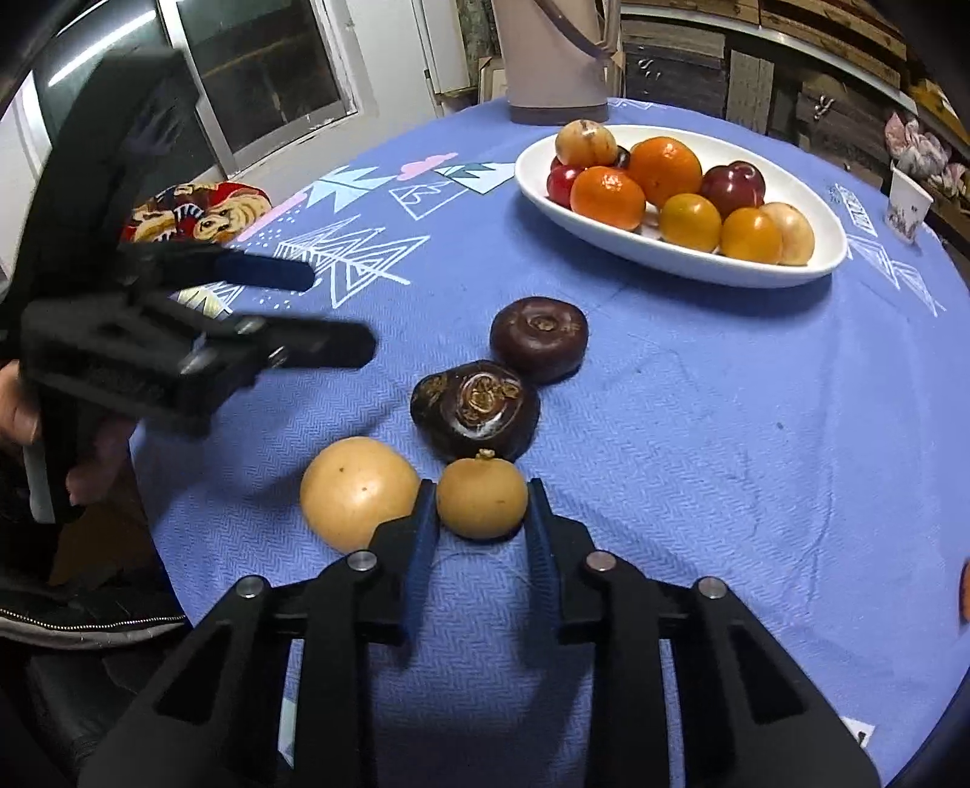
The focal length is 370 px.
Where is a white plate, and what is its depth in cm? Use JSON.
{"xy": [641, 247], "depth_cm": 15.7}
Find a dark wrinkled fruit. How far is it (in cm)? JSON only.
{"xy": [466, 408], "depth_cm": 13.0}
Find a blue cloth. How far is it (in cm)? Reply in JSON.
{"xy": [779, 444], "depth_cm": 11.7}
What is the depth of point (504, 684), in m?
0.09
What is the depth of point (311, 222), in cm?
32.1
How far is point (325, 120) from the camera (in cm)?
104.1
